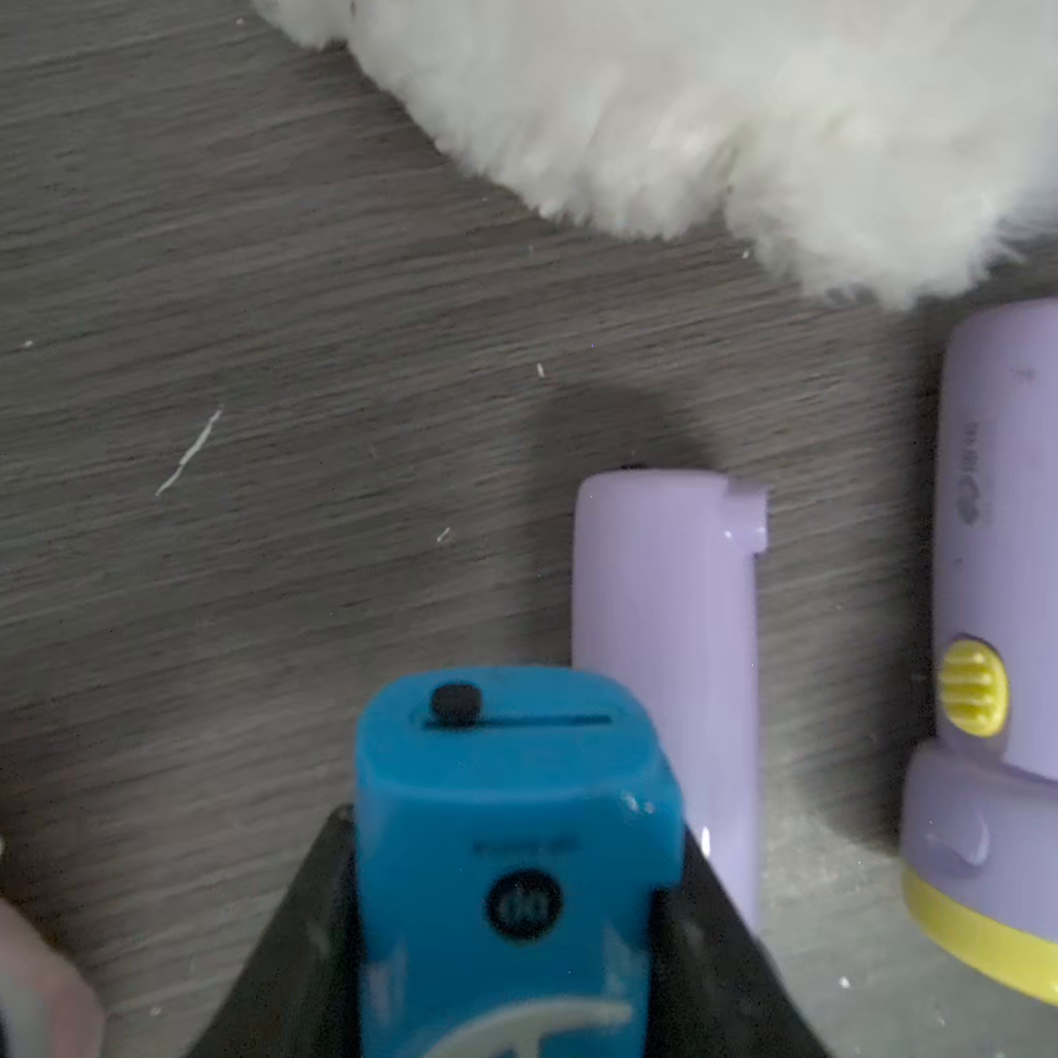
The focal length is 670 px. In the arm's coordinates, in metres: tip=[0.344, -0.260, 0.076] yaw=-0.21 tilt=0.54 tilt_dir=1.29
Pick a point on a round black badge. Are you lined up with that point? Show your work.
Round black badge: pixel (522, 902)
Going straight down, the gripper lands at: (491, 844)
Gap right in the image ≈ 0.002 m
Gap up in the image ≈ 0.008 m, after correcting for the viewing angle (in raw pixels, the point is below the landing spot)
Image right, in the arm's axes = (cos(yaw), sin(yaw)) = (cos(-0.21), sin(-0.21)) = (0.978, -0.208)
Image up, in the arm's axes = (-sin(yaw), cos(yaw)) = (0.208, 0.978)
Move = gap right · image right + gap up · image up = 0.002 · (0.978, -0.208) + 0.008 · (0.208, 0.978) = (0.004, 0.007) m
Goal = tip + move = (0.344, -0.260) + (0.004, 0.007) = (0.348, -0.253) m
Length of the move = √(0.004² + 0.007²) = 0.008 m
Lined up (within 0.02 m)? 0.008 < 0.02, so yes
